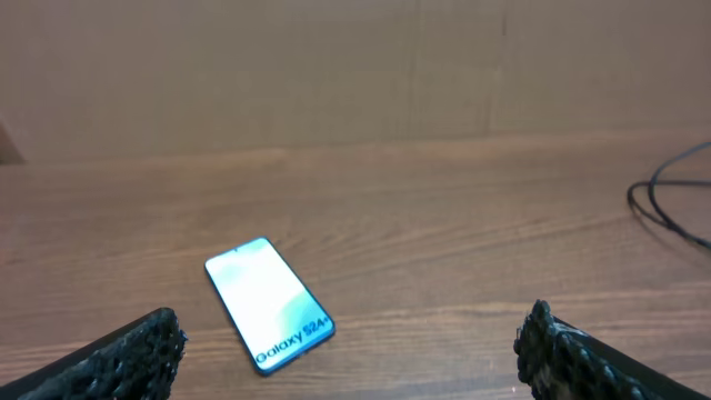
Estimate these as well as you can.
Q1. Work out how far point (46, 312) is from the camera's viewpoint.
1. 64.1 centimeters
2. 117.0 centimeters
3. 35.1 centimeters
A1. 3

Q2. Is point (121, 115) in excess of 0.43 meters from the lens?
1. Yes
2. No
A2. 1

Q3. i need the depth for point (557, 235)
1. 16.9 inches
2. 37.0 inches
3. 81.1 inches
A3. 1

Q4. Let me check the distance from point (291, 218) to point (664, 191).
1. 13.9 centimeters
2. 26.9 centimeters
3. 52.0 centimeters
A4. 3

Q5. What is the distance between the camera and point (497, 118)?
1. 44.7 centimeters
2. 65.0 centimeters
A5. 2

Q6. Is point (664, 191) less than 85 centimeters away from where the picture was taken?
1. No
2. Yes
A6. 2

